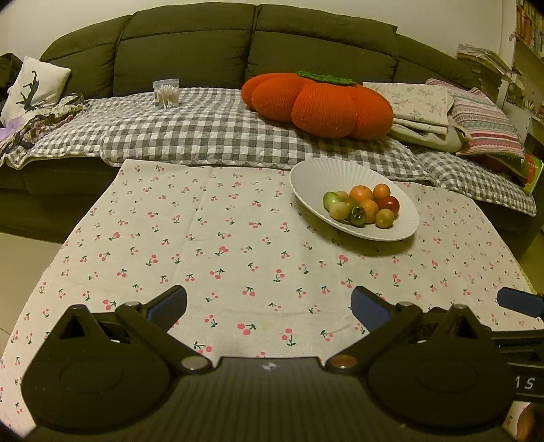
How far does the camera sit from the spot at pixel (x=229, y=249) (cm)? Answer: 30.4cm
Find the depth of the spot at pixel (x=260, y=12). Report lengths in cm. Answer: 73.9cm
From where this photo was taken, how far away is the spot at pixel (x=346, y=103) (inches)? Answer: 16.9in
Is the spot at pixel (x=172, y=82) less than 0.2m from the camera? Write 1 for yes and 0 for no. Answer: 0
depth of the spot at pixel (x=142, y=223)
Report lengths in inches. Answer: 12.6in
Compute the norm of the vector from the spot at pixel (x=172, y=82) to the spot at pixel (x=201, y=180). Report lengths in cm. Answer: 34.9cm
